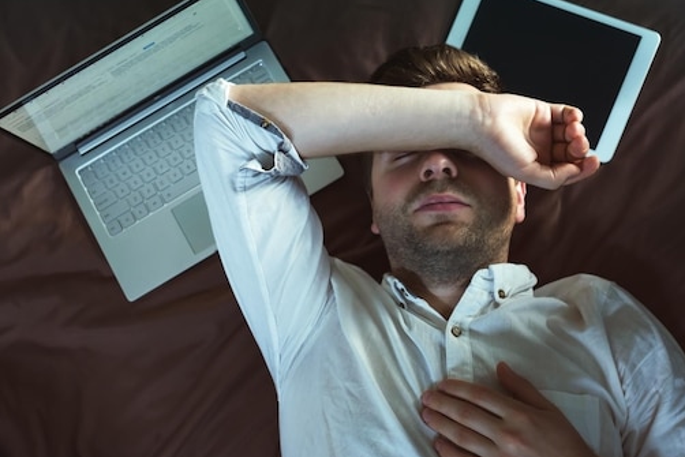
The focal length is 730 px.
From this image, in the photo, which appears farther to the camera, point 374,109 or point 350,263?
point 350,263

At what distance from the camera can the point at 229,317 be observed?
1140mm

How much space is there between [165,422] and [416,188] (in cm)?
53

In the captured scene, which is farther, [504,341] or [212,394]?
[212,394]

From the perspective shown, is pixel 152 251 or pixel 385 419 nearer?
pixel 385 419

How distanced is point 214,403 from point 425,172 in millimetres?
487

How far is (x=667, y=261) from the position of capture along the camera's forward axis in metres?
1.09

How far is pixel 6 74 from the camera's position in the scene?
1290 mm

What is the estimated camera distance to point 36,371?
114 cm

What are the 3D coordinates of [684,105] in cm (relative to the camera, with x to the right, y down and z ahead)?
(55, -20, 116)

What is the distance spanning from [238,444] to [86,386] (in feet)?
0.83

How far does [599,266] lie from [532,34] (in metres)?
0.40

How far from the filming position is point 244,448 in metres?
1.09

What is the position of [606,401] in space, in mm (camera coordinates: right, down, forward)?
(337, 221, 911)

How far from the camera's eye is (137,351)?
114cm

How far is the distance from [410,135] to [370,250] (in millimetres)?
335

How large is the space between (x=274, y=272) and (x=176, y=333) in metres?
0.31

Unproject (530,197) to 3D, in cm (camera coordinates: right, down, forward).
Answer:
(30, -5, 116)

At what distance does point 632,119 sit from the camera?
1.16 m

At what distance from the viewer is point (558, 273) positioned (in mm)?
1133

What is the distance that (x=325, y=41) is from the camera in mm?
1264
